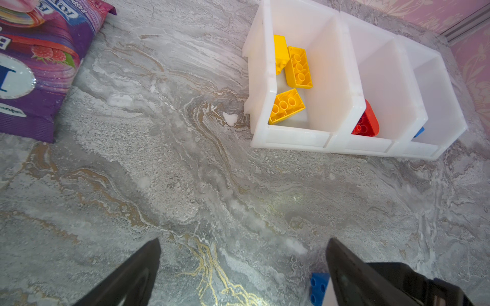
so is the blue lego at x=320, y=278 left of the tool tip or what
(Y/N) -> N
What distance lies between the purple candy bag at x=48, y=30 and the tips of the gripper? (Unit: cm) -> 25.5 centimetres
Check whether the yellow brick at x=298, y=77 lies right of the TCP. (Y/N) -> Y
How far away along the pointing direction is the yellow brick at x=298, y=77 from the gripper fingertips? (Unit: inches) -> 8.6 inches
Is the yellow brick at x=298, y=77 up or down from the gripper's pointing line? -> up
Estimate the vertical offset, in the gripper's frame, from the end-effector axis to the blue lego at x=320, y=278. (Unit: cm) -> 13.1 centimetres down
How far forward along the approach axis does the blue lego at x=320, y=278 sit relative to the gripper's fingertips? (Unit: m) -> 0.056 metres
